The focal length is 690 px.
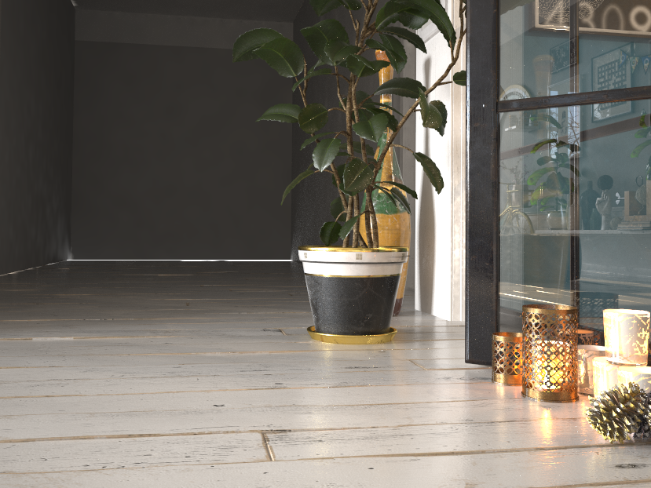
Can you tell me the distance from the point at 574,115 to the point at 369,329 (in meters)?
0.89

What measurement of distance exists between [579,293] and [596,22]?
0.63m

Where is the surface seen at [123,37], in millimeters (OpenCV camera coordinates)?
(-2443, -2504, 8267)

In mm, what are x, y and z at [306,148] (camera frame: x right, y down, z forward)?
(-207, -1046, 7566)

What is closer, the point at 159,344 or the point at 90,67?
the point at 159,344

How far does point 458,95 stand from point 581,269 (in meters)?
1.28

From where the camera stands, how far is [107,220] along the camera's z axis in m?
8.27

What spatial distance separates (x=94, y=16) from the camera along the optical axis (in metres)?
8.20

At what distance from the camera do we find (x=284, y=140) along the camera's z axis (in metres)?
8.67

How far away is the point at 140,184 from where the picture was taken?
8341 millimetres

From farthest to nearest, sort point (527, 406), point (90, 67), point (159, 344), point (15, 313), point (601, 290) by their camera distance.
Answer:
point (90, 67), point (15, 313), point (159, 344), point (601, 290), point (527, 406)

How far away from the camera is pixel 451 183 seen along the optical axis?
2.73 m

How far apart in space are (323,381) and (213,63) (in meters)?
7.48

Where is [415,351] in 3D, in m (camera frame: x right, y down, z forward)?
(0.26, 0.31, 2.04)

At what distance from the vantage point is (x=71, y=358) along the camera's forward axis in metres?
1.84

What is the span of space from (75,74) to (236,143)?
207 cm

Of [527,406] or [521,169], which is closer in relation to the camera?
[527,406]

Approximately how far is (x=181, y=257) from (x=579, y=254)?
7.21m

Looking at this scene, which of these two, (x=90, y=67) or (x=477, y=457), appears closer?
(x=477, y=457)

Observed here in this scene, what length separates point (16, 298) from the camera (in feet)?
11.3

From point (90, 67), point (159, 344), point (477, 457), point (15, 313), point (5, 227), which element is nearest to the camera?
point (477, 457)

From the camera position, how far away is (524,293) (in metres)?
1.71

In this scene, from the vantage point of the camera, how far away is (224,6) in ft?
26.4
